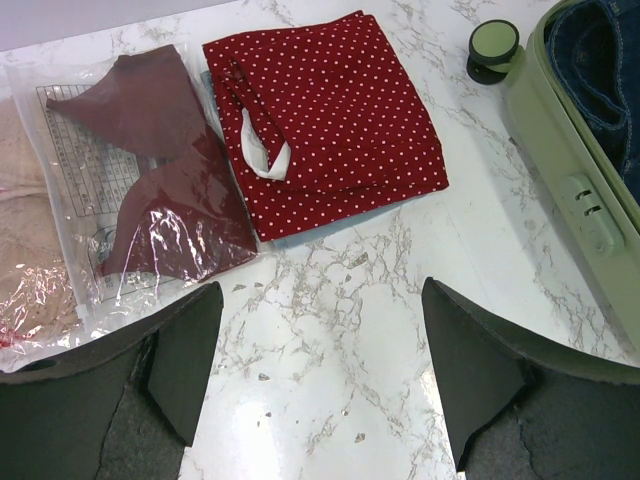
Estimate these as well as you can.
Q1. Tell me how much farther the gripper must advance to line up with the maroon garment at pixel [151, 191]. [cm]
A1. 21.3

